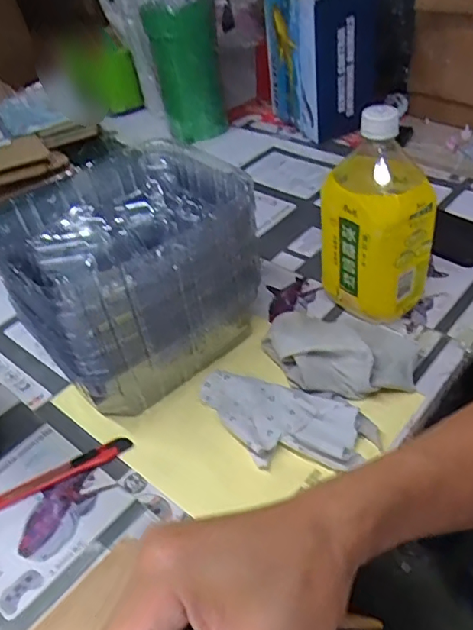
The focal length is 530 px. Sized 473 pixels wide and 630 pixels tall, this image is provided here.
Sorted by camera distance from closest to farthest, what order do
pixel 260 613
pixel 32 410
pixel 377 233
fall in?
pixel 260 613 → pixel 377 233 → pixel 32 410

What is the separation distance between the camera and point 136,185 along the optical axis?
1.835ft

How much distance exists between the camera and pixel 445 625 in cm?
99.1

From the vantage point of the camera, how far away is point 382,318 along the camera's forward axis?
543 millimetres

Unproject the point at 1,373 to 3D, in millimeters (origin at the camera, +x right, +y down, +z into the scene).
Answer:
(-244, 61, 563)

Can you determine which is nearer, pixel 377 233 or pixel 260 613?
pixel 260 613

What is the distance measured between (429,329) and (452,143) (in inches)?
15.71

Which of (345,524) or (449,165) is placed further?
(449,165)

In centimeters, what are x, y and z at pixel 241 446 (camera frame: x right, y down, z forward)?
(0.4, 11.2, 45.2)

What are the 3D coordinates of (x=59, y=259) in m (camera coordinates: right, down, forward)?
(-0.144, -0.045, 0.443)

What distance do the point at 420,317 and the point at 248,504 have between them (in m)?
0.269

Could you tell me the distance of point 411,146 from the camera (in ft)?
2.797

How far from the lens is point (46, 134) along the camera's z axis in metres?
0.938

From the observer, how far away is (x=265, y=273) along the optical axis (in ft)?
2.069

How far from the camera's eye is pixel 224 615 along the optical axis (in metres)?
0.207

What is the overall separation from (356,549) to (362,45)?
0.768 m

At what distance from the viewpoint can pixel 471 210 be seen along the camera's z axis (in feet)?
2.368

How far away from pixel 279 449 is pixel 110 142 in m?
0.716

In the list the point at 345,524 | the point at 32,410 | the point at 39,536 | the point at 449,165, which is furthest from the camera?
the point at 449,165

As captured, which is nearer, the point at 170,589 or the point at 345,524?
the point at 170,589

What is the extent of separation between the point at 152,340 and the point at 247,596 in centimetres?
27.4

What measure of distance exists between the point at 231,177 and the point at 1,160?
555 millimetres

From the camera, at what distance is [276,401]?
1.529ft
